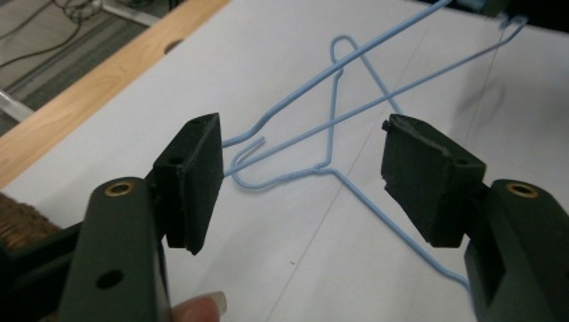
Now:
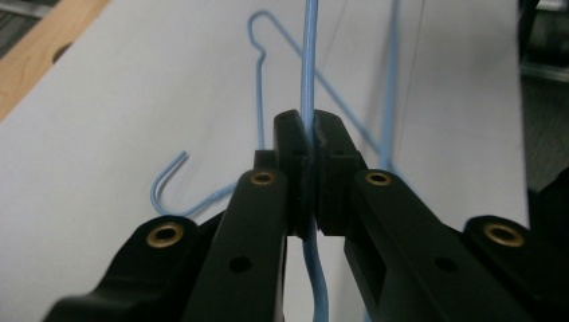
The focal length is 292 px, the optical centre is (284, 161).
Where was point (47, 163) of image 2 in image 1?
[152, 126]
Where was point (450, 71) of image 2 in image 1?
[515, 112]
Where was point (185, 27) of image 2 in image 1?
[278, 39]
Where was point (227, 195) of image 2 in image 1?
[294, 179]
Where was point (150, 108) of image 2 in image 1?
[240, 98]
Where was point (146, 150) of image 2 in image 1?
[231, 131]
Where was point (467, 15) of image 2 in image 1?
[540, 66]
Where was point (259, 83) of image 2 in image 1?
[335, 94]
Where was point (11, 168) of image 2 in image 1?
[125, 125]
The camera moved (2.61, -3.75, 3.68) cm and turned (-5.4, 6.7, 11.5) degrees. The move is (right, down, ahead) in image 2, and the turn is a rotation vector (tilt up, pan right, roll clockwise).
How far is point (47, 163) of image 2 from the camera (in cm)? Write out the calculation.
Match in image 1: (152, 126)
Lens distortion: small
With the camera's turn undone = (152, 126) rotated by (5.4, -6.7, -11.5) degrees = (99, 128)
Parallax in x = 99 - 47 = 52 px
Pixels from centre = 99 - 284 = -185 px
Depth = (focal length · move right - pixels from centre · move ahead) / parallax = (292 · 2.61 - (-185) · 3.68) / 52 = (762.12 - (-680.8)) / 52 = 1442.92 / 52 = 27.7 cm
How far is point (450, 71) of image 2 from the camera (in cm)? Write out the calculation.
Match in image 1: (515, 112)
Lens distortion: small
With the camera's turn undone = (515, 112) rotated by (5.4, -6.7, -11.5) degrees = (453, 48)
Parallax in y = 48 - 71 = -23 px
Pixels from centre = 48 - 161 = -113 px
Depth = (focal length · move down - pixels from centre · move ahead) / parallax = (292 · (-3.75) - (-113) · 3.68) / (-23) = (-1095 - (-415.84)) / (-23) = -679.16 / (-23) = 29.5 cm
